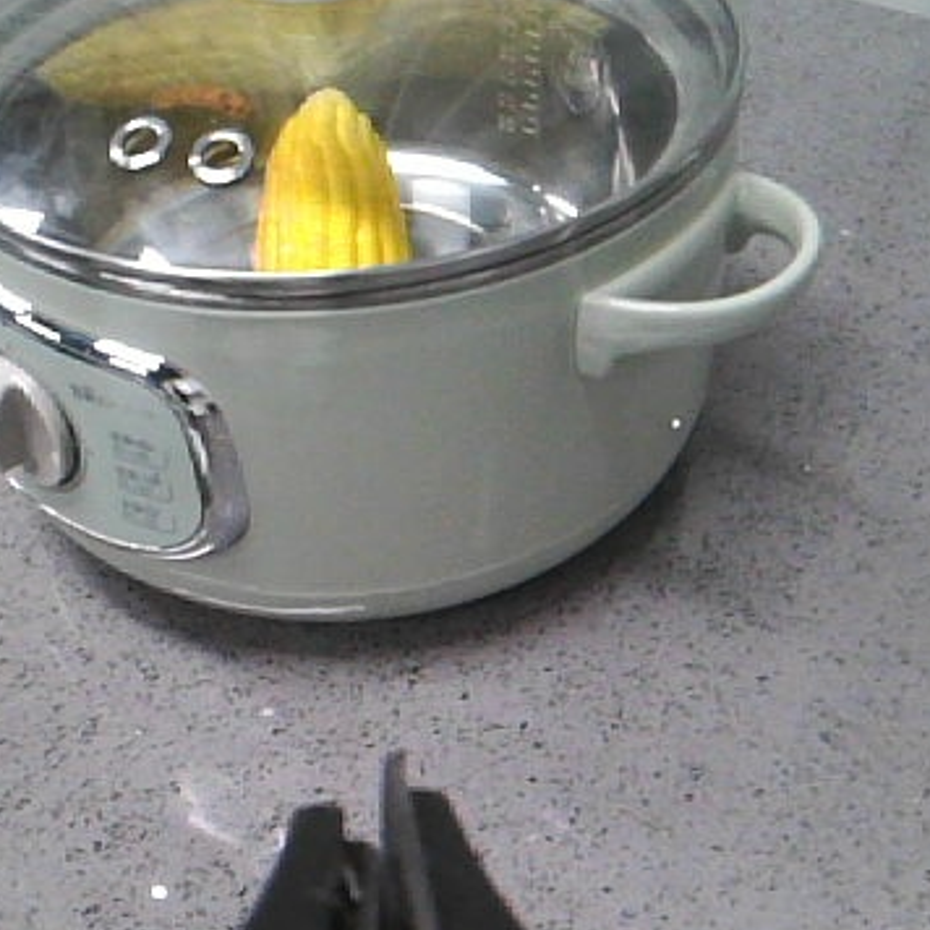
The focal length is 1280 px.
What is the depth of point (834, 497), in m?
0.43
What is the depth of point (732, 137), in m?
0.35
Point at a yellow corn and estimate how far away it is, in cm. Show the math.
Position in the image: (325, 189)
Opposite edges: (265, 180), (398, 180)
Size in pixels = 398 - 265 = 133 px
Real size ≈ 4.4 cm
Distance = focal length · real size / size in pixels = 1280 · 4.4 / 133 = 42.3 cm
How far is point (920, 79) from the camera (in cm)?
61.5
